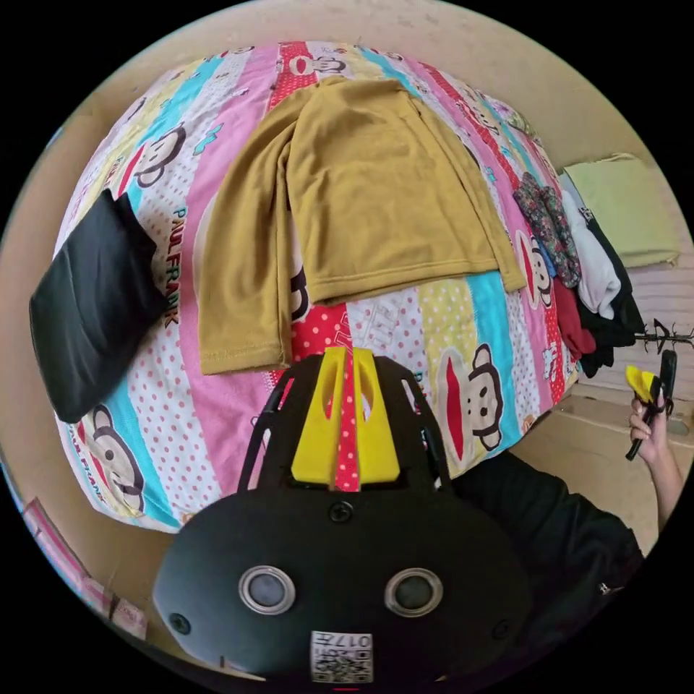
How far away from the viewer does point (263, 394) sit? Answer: 10.9 inches
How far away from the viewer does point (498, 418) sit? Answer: 14.8 inches
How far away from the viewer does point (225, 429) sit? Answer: 10.1 inches
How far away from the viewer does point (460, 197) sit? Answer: 12.8 inches
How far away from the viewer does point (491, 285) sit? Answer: 14.6 inches
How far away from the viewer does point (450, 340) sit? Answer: 13.6 inches
